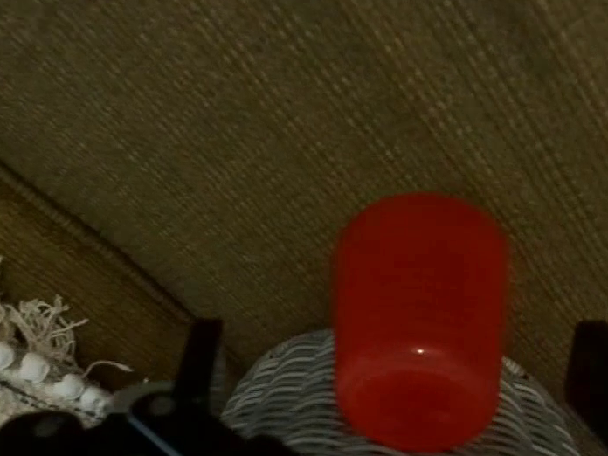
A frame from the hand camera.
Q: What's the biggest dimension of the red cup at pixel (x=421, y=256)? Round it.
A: Approximately 10 centimeters.
